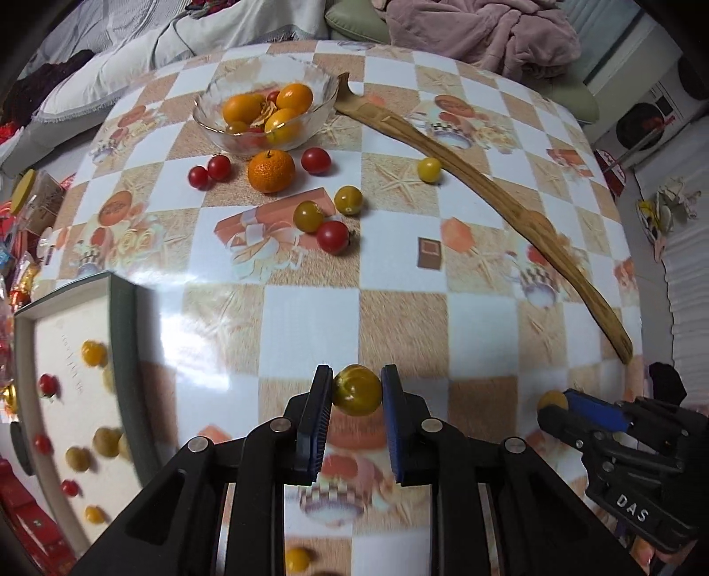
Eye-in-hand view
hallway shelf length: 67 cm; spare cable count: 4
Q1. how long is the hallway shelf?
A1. 67 cm

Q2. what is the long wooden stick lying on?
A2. the checkered tabletop

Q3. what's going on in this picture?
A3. a black gripper is holding a small round greenish-yellow fruit over a checkered table with tomatoes, orange fruit, a glass bowl, a wooden stick and a tray.

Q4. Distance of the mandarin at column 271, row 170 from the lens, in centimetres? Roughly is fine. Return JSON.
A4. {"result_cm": 18}

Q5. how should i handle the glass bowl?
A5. lift it gently with a steady grip and keep it level, since it can break and the fruit could roll out.

